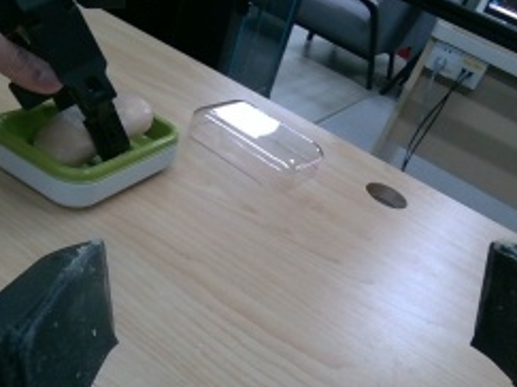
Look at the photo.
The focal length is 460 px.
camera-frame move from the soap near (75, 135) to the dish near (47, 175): 0.012 m to the left, 0.031 m down and 0.016 m back
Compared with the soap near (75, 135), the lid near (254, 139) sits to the right in the photo.
